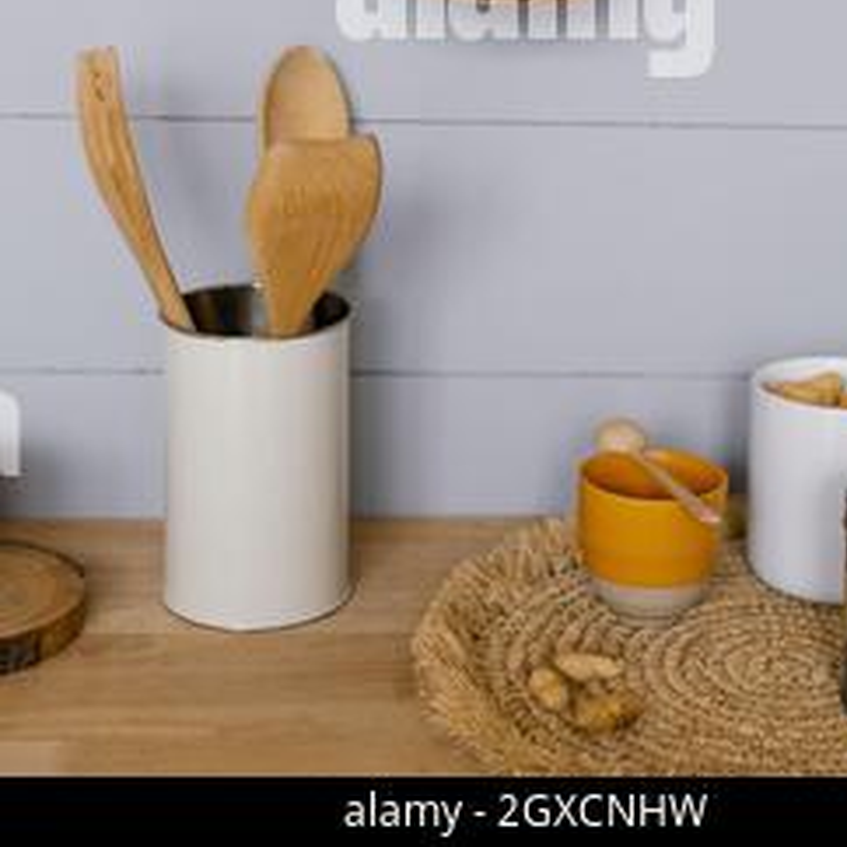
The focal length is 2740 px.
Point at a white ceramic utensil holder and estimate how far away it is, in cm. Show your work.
Pixel: (257, 467)
Endpoints: (257, 295), (257, 628)
Size in the image = 628 - 295 = 333 px
Physical size ~ 18.3 cm
Distance from the camera = focal length * physical size / size in the image = 2740 * 18.3 / 333 = 150.6 cm
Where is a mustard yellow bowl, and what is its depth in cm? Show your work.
Pixel: (649, 533)
Endpoints: (652, 449), (656, 617)
Size in the image = sqrt((656 - 652)**2 + (617 - 449)**2) = 168 px
Physical size ~ 9.1 cm
Distance from the camera = focal length * physical size / size in the image = 2740 * 9.1 / 168 = 148.4 cm
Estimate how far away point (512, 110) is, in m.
1.665
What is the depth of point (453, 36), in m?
1.659
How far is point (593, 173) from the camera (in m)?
1.671
